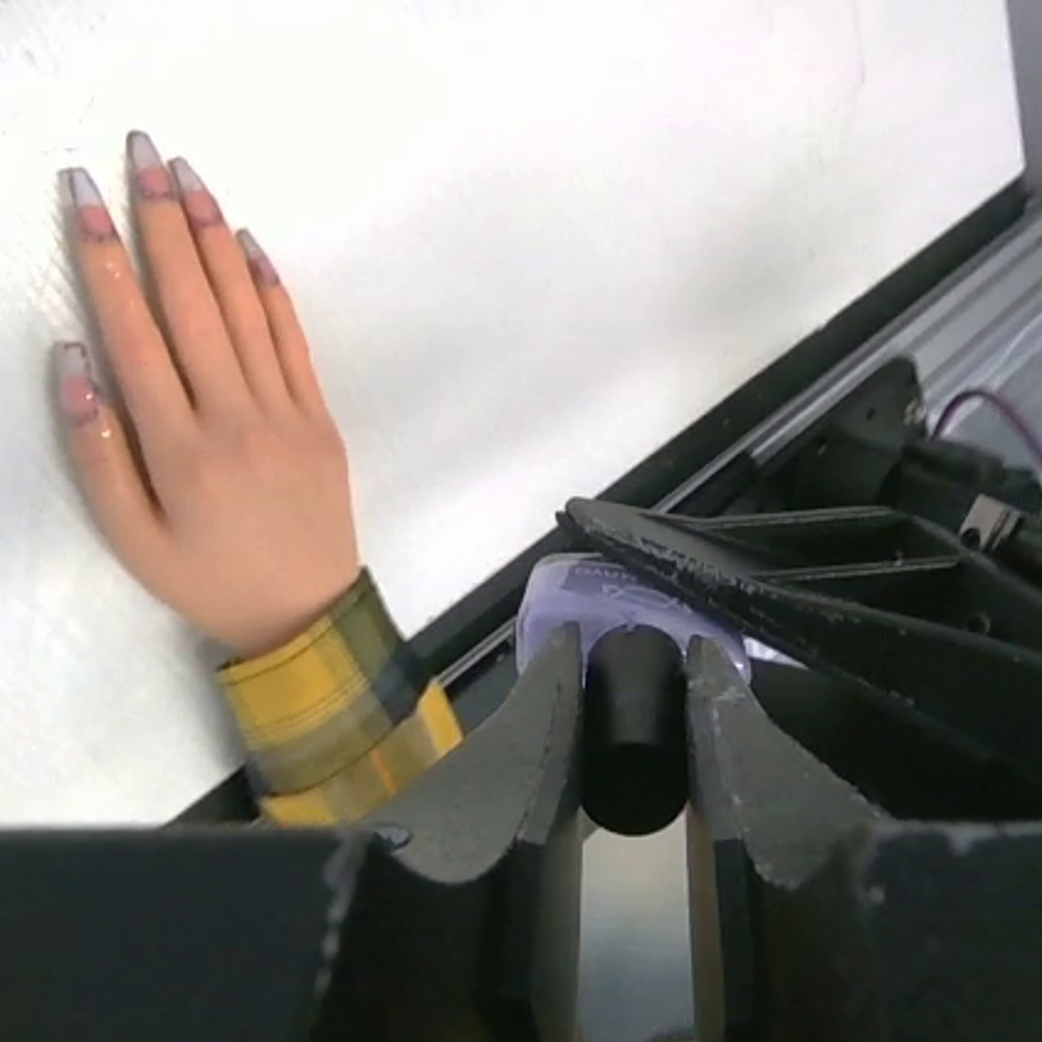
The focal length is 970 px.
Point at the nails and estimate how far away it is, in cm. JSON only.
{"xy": [146, 161], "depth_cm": 31.8}
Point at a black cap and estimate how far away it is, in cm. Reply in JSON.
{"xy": [633, 759], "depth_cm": 11.6}
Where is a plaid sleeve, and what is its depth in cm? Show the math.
Position in the image: (337, 707)
Edges: (245, 767), (413, 660)
Size in pixels = sqrt((413 - 245)^2 + (767 - 660)^2) = 199 px
Actual size ≈ 7.4 cm
Depth = focal length * actual size / size in pixels = 970 * 7.4 / 199 = 36.1 cm
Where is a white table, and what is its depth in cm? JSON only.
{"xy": [598, 144], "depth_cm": 42.8}
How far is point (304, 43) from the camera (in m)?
0.341
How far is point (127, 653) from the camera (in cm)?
35.8
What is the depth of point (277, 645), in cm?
36.1
